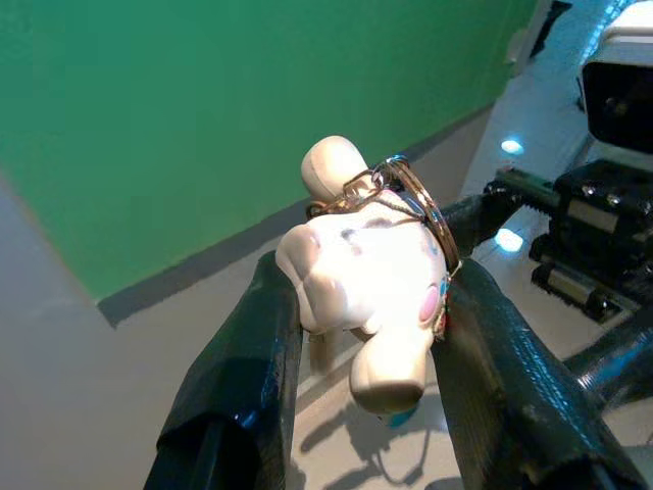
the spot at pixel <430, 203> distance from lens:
9.3 centimetres
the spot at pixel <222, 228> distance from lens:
38.3 centimetres
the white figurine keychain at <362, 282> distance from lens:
8.1 centimetres
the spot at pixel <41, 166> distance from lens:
25.2 centimetres
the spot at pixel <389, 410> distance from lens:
7.8 centimetres
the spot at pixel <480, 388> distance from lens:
6.8 centimetres
